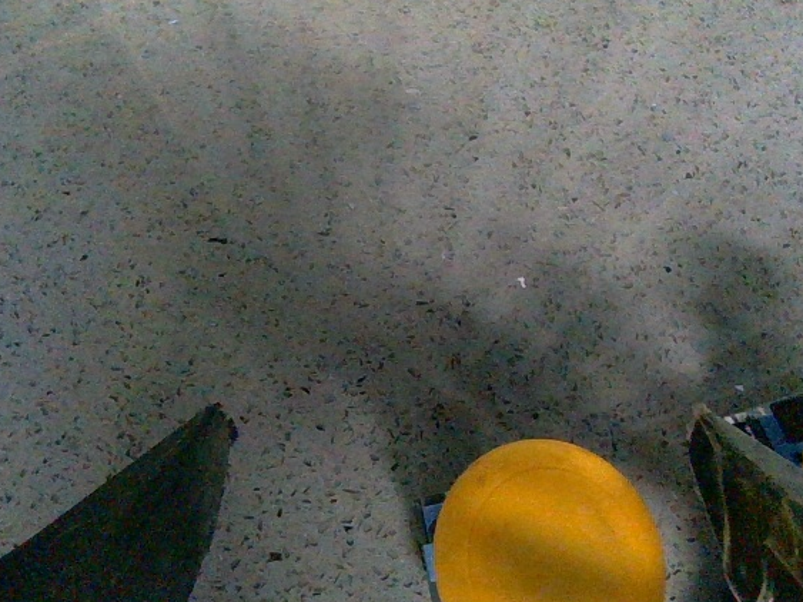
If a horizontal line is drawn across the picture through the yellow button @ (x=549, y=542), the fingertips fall above it.
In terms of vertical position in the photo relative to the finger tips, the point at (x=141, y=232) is further up.
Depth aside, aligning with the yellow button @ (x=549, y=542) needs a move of 1.3 cm to the right and 0.5 cm down.
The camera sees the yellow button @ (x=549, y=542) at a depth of 8.6 cm.
